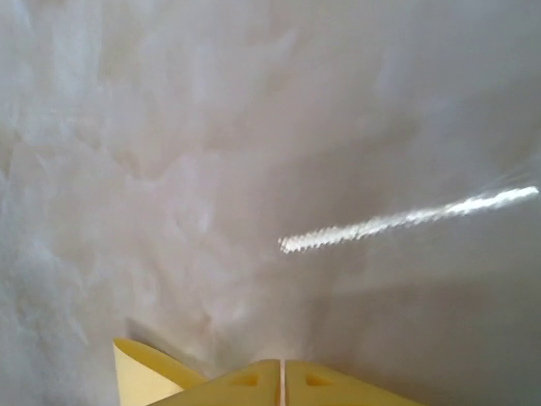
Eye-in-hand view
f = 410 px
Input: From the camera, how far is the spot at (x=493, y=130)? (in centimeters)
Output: Estimated at 6.6 centimeters.
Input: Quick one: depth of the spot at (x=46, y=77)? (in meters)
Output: I'd say 0.159 meters.
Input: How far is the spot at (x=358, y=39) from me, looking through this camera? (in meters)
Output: The spot at (x=358, y=39) sits about 0.079 meters away.
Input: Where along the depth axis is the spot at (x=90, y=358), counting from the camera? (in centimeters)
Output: 17.2 centimeters, roughly.
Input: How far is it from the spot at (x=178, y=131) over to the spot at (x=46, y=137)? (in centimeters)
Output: Approximately 8.3 centimeters.
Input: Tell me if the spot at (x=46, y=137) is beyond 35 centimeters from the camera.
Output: No.
